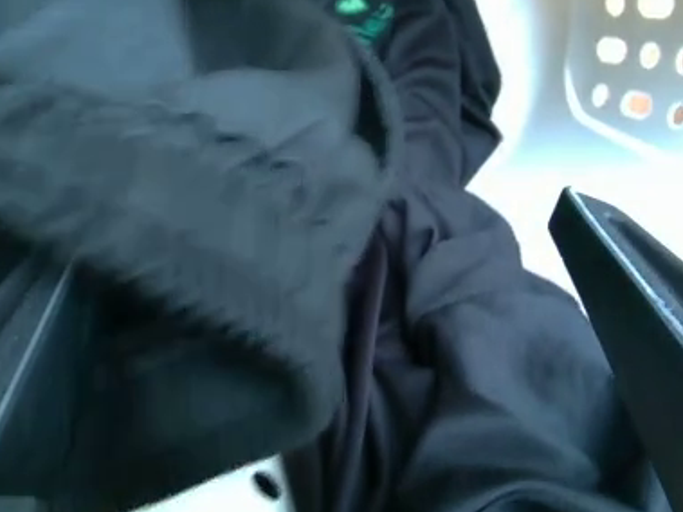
Prompt: distance from camera to the surface at [628, 168] (meters)? Roughly is fine.
Response: 0.38

Prompt: Estimate how far the surface at [496, 172] lies from the surface at [440, 114] in the physical scene. Measure in meters. Roughly is fine.
Response: 0.08

Prompt: Guess how far the surface at [440, 114] is from the lens. Measure in meters. Roughly is fine.
Response: 0.39

Prompt: I'd like the distance from the camera to the surface at [631, 94]. Measure in meters. Roughly is fine.
Response: 0.38

Prompt: Depth to the surface at [491, 76], please. Measure in meters. Roughly is fine.
Response: 0.41

Prompt: From the camera, how far is the surface at [496, 172] (meters)? Roughly is fine.
Response: 0.44

Prompt: What's the depth to the surface at [624, 51] (meters)? Roughly is fine.
Response: 0.39

Prompt: Is the surface at [519, 87] out past 0.2 metres from the camera? Reply YES or NO.
Response: YES

